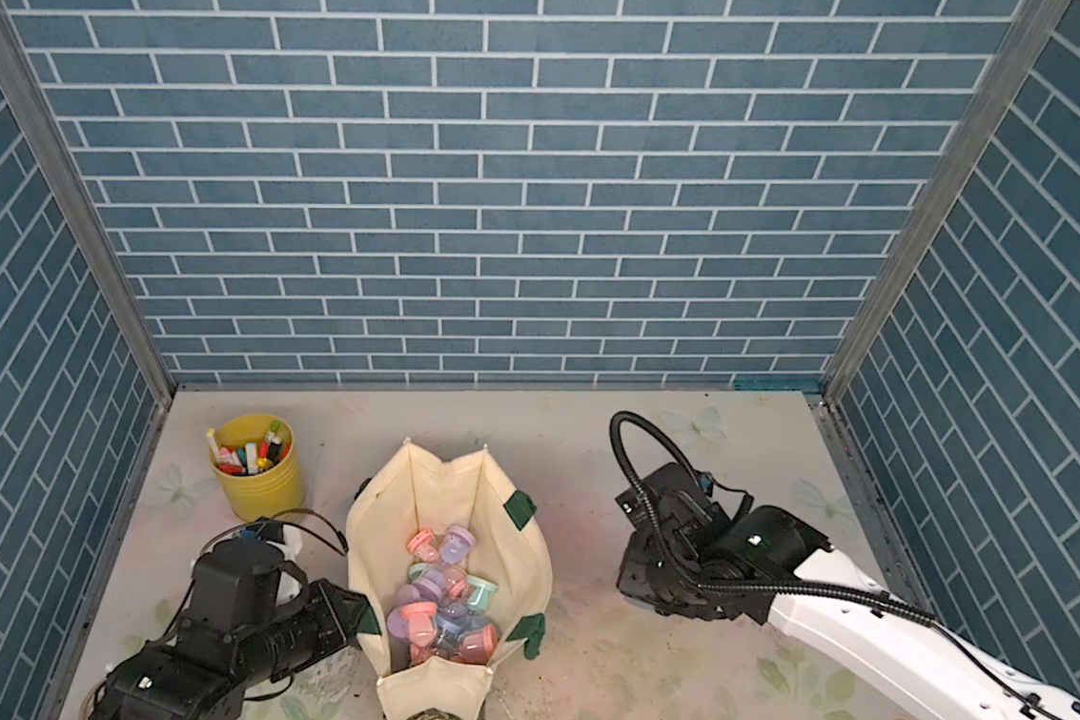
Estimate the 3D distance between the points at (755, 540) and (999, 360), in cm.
58.6
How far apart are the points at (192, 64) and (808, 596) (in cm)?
89.2
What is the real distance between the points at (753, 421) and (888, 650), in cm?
79.0
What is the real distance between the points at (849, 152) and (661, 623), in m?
0.687
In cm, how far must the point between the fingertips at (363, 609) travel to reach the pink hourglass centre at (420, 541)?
23.3
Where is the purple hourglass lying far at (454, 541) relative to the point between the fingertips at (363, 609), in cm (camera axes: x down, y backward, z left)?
-4.7, -20.3, -9.1
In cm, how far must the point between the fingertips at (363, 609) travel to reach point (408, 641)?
9.5
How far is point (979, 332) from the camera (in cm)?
92.0
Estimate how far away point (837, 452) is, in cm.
118.9
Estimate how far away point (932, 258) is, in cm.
101.6
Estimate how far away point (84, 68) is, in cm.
86.2
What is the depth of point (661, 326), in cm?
116.7
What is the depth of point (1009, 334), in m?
0.864
